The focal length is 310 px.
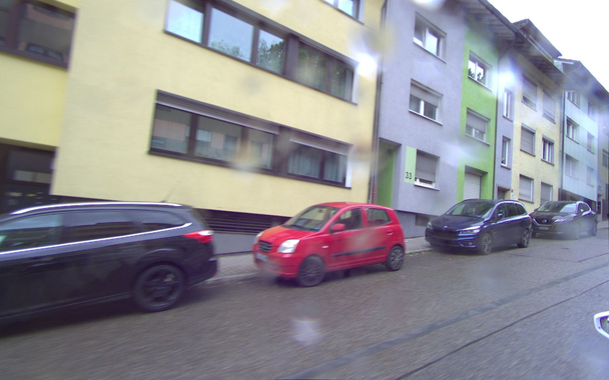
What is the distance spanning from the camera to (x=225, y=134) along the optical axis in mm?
8695

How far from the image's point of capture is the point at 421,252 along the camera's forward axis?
923 centimetres

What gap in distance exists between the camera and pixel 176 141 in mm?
7866

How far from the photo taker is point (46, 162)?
281 inches

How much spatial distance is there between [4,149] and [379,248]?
27.3 ft

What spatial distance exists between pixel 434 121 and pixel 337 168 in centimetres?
536

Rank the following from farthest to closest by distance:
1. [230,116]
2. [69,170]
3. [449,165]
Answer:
[449,165], [230,116], [69,170]

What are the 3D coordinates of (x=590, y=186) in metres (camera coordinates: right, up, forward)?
(23.22, 0.42, 25.53)

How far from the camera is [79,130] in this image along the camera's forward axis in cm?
626

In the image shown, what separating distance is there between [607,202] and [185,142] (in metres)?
36.5

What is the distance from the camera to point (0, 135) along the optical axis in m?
6.35

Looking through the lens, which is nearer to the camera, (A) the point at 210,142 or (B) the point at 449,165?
(A) the point at 210,142

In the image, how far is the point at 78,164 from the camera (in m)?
6.27

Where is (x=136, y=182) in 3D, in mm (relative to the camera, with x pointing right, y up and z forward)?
(-3739, 215, 6870)

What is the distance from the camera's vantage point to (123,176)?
22.0 ft

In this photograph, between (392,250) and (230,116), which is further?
(230,116)

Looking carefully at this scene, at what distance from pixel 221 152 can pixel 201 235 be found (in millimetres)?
3927

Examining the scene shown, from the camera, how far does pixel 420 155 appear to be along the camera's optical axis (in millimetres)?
12964

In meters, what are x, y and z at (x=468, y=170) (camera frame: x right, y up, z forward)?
(8.02, 1.04, 15.50)

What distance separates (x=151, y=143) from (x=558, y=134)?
25.2m

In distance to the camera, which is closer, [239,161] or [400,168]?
[239,161]

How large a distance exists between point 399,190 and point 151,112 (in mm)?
8689

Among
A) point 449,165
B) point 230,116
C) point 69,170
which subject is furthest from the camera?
point 449,165
